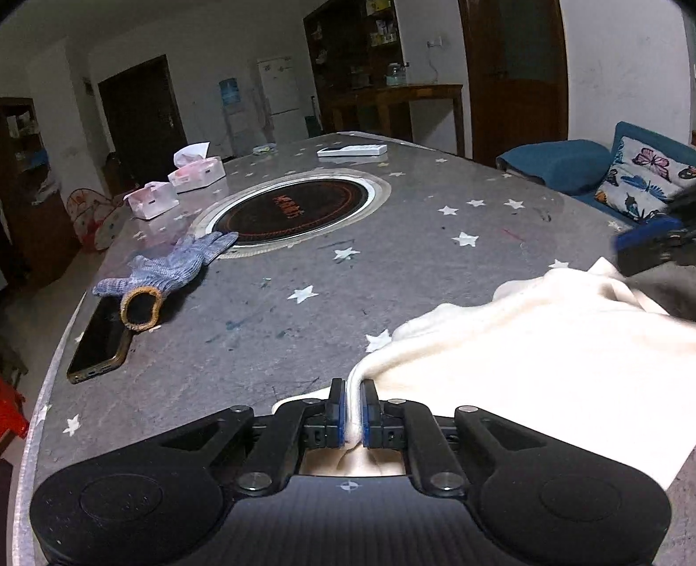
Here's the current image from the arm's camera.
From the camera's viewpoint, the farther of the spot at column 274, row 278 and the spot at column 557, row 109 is the spot at column 557, row 109.
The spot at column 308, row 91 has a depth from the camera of 4.252 m.
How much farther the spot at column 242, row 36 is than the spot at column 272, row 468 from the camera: 3.442 m.
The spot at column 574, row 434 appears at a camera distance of 0.118 m.
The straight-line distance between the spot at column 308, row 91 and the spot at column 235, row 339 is 4.964 m.
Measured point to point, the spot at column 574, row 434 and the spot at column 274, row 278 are 0.267 m apart.
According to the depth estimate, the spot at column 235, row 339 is 0.238 m from the camera.
